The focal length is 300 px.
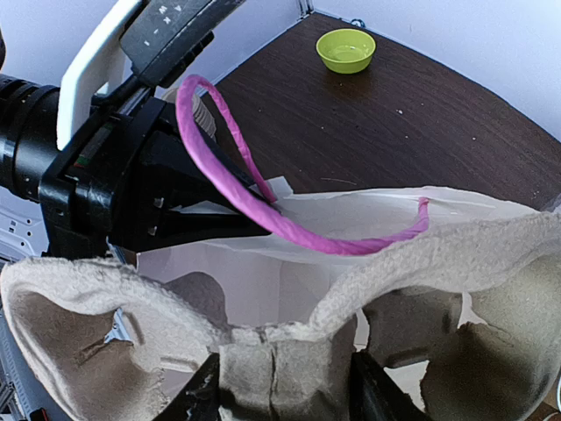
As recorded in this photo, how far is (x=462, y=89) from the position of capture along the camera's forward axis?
1.530 feet

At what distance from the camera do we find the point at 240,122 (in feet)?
1.782

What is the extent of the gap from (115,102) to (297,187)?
1.186 ft

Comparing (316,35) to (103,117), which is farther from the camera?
(316,35)

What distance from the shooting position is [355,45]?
531 millimetres

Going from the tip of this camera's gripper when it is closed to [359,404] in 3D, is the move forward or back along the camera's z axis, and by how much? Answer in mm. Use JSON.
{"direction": "back", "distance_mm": 18}

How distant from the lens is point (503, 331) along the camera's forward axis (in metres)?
0.085

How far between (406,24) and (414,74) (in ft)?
0.411

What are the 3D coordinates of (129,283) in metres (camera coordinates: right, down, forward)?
(-0.038, 0.018, 0.064)

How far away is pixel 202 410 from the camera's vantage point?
6.0 cm

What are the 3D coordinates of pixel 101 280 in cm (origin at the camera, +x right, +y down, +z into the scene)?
(-4.7, 1.8, 6.4)

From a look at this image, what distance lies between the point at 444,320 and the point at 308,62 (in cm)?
59.0

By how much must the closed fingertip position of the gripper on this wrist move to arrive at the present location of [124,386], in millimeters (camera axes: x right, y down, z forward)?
(-71, 23, 9)

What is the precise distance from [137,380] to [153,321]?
4.7cm

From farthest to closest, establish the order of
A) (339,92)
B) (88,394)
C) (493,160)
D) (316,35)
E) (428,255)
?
(316,35) → (339,92) → (493,160) → (88,394) → (428,255)

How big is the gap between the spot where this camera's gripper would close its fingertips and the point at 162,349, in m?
0.046

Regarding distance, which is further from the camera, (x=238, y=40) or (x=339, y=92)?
(x=238, y=40)

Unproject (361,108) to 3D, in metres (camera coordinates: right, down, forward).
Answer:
(0.136, -0.177, 0.495)

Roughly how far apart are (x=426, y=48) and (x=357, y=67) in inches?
7.30

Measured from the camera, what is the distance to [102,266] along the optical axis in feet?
0.210

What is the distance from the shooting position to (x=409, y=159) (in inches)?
17.26

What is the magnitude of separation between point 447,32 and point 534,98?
0.685 feet

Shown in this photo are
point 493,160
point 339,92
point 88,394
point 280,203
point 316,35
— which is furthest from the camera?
point 316,35

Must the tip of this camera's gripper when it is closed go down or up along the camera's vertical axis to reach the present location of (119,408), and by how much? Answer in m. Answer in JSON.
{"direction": "down", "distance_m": 0.032}

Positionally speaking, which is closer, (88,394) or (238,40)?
(88,394)

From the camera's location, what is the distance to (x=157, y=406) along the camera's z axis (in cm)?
10.2

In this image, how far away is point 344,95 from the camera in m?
0.516
